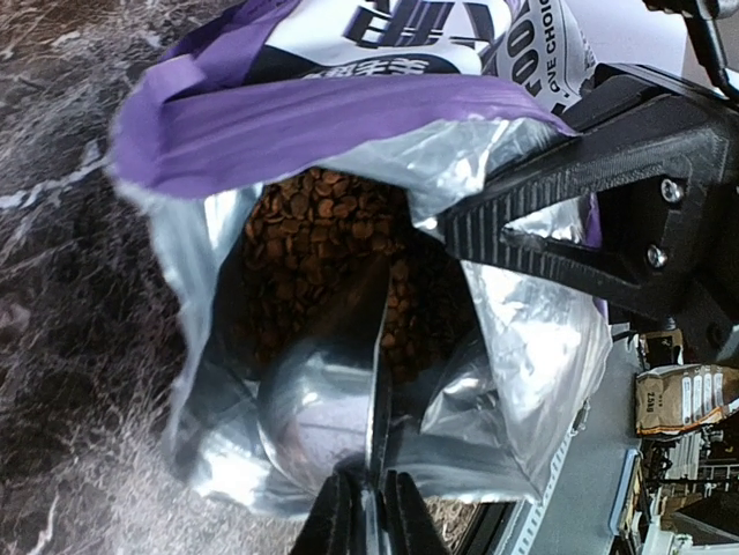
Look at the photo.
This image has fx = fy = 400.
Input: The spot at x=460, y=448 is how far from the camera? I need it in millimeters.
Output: 145 mm
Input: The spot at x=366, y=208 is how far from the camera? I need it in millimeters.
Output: 169 mm
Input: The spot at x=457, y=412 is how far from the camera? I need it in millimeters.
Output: 159 mm
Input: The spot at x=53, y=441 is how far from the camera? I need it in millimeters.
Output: 114 mm
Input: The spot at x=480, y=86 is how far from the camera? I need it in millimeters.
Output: 66 mm
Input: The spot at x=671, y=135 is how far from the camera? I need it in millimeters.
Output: 70 mm
